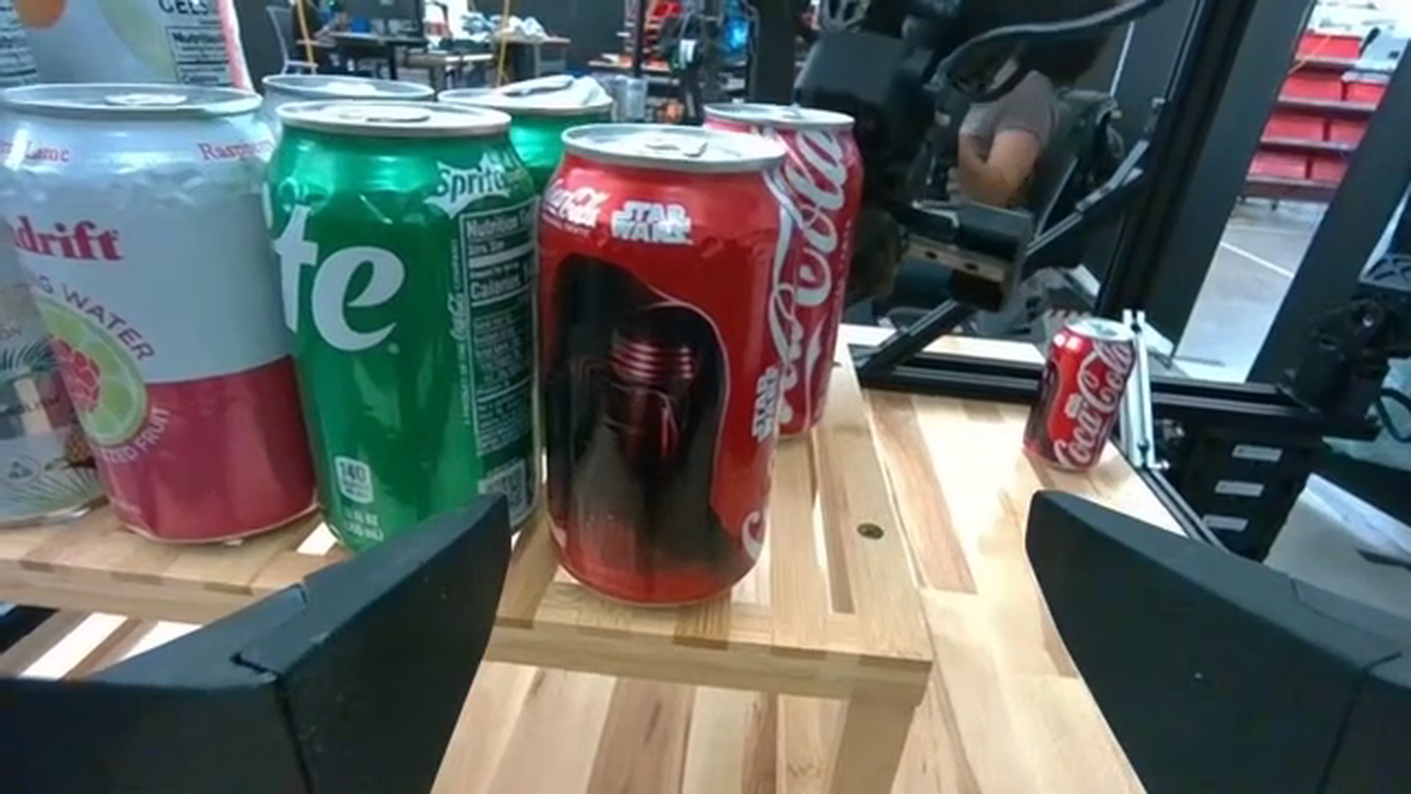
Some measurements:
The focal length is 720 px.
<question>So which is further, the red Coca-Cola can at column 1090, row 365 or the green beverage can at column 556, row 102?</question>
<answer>Of the red Coca-Cola can at column 1090, row 365 and the green beverage can at column 556, row 102, the one with the larger depth is the red Coca-Cola can.</answer>
